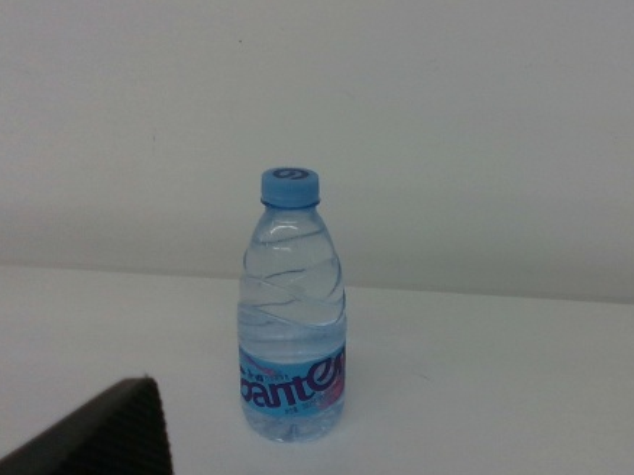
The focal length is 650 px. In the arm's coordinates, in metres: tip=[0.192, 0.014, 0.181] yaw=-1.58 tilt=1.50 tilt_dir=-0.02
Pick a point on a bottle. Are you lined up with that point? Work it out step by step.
Bottle: at (291, 290)
Where the gripper would land, going straight down: below the image
Error right in the image ≈ -0.053 m
Error up in the image ≈ 0.227 m
Image right, in the arm's axes = (cos(yaw), sin(yaw)) = (cos(-1.58), sin(-1.58)) = (-0.009, -1.000)
Image up, in the arm's axes = (-sin(yaw), cos(yaw)) = (1.000, -0.009)
Move = error right × image right + error up × image up = -0.053 × (-0.009, -1.000) + 0.227 × (1.000, -0.009) = (0.227, 0.051) m
Goal = tip + move = (0.192, 0.014) + (0.227, 0.051) = (0.419, 0.065) m
Length of the move = √(0.227² + 0.051²) = 0.233 m
Lined up (within 0.02 m)? 0.233 ≥ 0.02, so no
